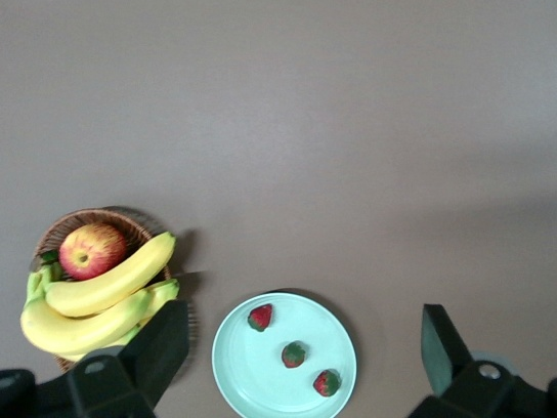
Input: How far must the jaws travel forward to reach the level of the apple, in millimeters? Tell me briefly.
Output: About 332mm along the axis.
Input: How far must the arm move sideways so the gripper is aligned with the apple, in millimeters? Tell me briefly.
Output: Estimate: 293mm to the left.
